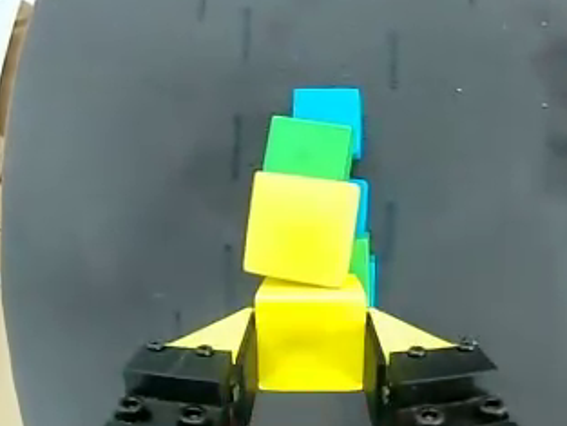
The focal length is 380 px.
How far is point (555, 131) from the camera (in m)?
0.177
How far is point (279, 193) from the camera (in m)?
0.109
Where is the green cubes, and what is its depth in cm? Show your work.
Pixel: (310, 149)
Edges: (267, 142), (351, 153)
Size in pixels = √((351 − 267)² + (153 − 142)²) = 85 px
True size ≈ 3.1 cm
Distance from the camera = focal length × true size ÷ size in pixels = 380 × 3.1 ÷ 85 = 13.9 cm
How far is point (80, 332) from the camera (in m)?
0.215
